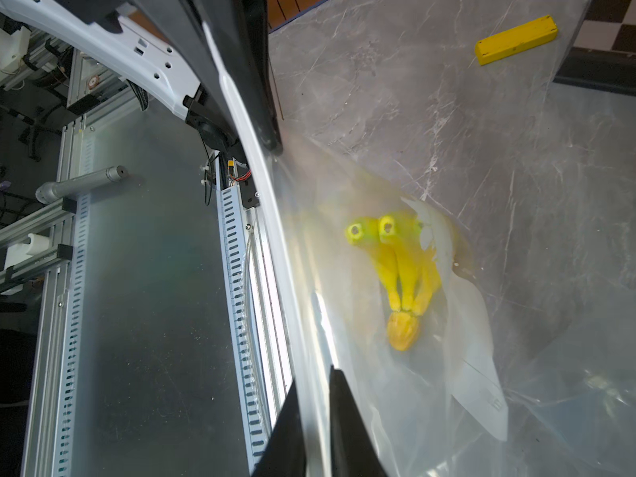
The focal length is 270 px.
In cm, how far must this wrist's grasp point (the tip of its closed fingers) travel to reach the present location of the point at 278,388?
31.2

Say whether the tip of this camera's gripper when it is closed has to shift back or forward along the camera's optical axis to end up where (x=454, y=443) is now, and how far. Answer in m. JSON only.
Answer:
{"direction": "forward", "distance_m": 0.196}

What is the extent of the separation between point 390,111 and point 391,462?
0.44 metres

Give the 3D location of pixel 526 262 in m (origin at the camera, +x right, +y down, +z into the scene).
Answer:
(0.244, 0.025, 0.311)

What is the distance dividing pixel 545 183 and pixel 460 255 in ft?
0.42

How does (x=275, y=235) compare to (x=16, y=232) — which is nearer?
(x=275, y=235)

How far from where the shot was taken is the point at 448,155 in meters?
0.37

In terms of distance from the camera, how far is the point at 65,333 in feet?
1.73

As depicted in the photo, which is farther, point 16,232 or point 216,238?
point 16,232

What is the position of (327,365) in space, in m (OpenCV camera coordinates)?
(0.003, 0.039, 0.089)

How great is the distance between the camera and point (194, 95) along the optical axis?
339mm

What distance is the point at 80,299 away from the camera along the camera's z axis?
0.54m

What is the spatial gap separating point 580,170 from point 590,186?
0.02m

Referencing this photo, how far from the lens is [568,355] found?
0.28 m

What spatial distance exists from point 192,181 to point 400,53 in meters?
0.43

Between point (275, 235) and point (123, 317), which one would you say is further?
point (123, 317)

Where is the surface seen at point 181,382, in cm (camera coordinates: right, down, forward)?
(-21.1, 20.8, 41.8)

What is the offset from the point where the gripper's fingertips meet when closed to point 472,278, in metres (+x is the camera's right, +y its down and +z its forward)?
(0.186, -0.004, 0.228)

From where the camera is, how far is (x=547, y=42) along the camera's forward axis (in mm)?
362

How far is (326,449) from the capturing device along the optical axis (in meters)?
0.07

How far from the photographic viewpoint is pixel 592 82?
326 mm

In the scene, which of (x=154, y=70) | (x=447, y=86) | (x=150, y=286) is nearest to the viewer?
(x=154, y=70)

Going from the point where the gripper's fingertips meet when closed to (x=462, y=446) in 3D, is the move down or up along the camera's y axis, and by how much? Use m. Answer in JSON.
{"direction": "down", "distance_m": 0.159}

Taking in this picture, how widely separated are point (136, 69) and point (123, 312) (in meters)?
0.39

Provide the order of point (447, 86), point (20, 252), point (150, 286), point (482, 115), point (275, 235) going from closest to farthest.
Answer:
point (275, 235)
point (482, 115)
point (447, 86)
point (150, 286)
point (20, 252)

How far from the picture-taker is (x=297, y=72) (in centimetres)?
49.8

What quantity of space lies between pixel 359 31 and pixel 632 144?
0.42 meters
